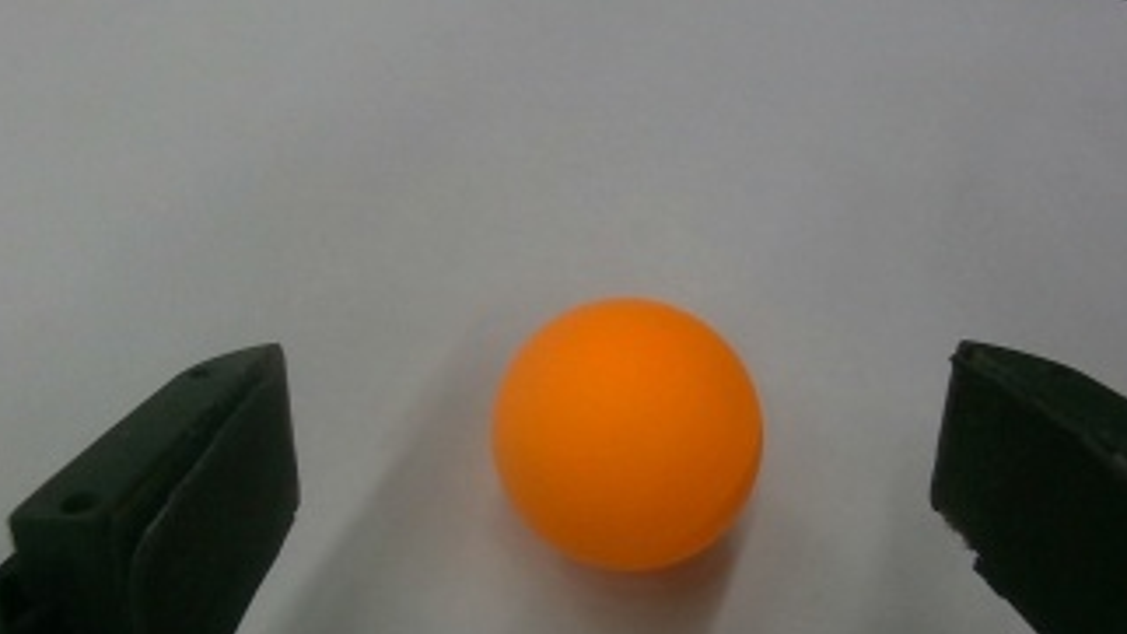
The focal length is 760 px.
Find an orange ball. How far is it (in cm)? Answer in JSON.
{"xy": [624, 408], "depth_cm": 9.9}
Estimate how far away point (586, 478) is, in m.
0.101
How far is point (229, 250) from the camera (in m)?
0.155
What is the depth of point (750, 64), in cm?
21.4
